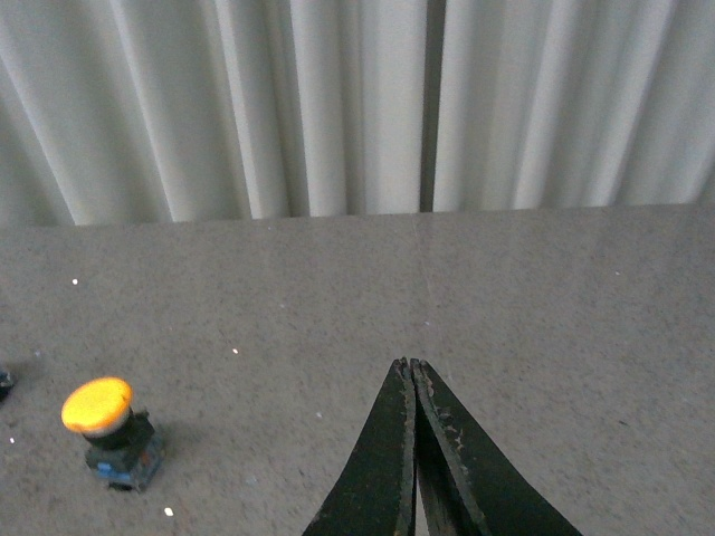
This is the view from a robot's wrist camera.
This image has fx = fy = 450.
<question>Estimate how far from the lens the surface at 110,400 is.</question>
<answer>The surface at 110,400 sits about 27.5 centimetres away.</answer>
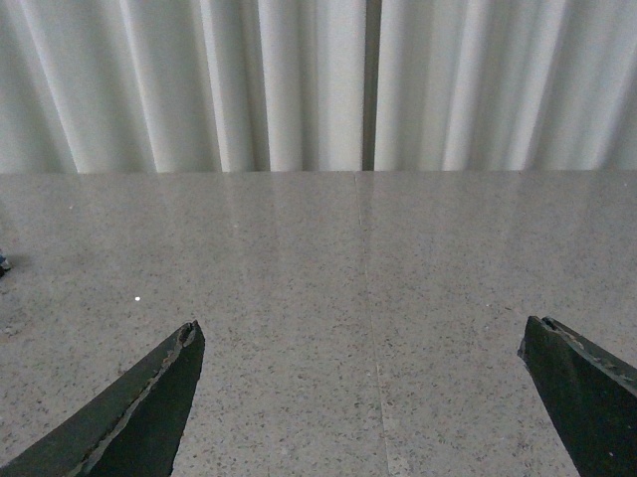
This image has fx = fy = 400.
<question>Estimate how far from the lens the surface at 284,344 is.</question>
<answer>The surface at 284,344 sits about 32.2 centimetres away.</answer>
